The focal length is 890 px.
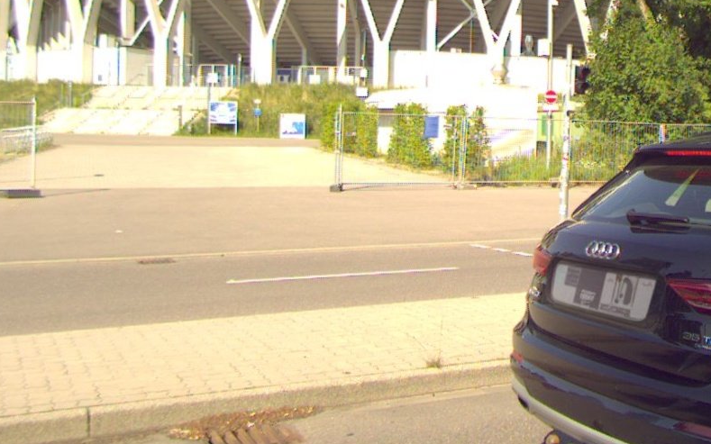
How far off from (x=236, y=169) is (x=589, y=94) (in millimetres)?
12477

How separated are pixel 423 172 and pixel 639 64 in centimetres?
831

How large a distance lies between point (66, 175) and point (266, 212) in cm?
919

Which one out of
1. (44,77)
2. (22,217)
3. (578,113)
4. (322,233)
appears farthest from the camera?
(44,77)

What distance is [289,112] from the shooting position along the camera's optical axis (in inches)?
2465

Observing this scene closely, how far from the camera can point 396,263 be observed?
11.2 metres

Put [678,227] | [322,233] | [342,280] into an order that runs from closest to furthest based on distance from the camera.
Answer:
1. [678,227]
2. [342,280]
3. [322,233]

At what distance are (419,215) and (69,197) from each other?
7264 millimetres

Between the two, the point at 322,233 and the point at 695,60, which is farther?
the point at 695,60

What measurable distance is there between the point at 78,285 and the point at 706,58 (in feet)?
91.9

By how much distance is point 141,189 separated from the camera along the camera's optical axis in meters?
21.2

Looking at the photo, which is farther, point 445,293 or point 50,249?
point 50,249

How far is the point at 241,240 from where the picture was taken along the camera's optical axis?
1405 cm

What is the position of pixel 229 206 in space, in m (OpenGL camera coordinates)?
(-2.44, 0.31, -18.41)

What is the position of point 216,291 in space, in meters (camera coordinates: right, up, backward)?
(-1.33, -0.65, -9.24)

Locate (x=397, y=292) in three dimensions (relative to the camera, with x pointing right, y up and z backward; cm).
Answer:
(44, -66, -893)

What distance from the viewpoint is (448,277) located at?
9.87 meters

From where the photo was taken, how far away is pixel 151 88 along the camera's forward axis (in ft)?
238

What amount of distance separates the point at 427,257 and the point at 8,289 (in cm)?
502

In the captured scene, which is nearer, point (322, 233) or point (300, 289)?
point (300, 289)

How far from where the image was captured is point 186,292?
9112mm

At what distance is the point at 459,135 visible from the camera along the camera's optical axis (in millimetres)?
24455

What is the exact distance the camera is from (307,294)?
8905 mm
